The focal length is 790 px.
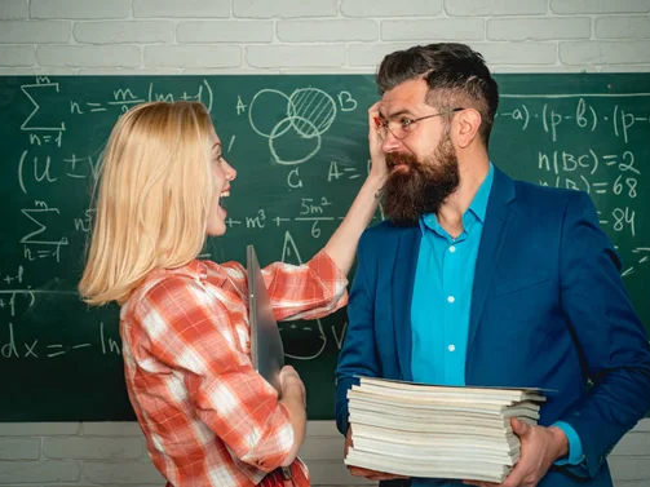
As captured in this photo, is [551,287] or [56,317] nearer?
[551,287]

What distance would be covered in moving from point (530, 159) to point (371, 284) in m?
1.50

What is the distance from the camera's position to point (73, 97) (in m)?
3.01

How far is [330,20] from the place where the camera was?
3.01 meters

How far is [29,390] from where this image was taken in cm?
299

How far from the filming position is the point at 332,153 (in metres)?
3.03

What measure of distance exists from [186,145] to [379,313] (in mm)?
545

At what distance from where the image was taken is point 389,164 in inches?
73.7

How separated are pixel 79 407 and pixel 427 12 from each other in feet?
6.59

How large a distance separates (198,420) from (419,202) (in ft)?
2.19

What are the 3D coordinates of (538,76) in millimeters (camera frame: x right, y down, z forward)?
(816, -638, 3034)

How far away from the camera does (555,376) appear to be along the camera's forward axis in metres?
1.54

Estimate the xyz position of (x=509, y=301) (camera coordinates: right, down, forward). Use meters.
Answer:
(0.36, 0.11, 1.55)

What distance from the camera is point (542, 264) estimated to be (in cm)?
155

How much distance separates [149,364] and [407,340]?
1.74 ft

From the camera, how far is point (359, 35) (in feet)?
9.89

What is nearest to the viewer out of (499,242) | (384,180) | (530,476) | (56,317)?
(530,476)

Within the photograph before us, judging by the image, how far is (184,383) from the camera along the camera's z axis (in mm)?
1412

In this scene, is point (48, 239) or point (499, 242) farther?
point (48, 239)

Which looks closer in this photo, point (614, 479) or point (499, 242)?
point (499, 242)

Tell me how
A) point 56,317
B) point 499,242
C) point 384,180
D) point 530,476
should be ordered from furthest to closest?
point 56,317, point 384,180, point 499,242, point 530,476

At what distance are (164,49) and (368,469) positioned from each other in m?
2.12

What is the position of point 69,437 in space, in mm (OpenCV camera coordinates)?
(-982, 744, 2995)
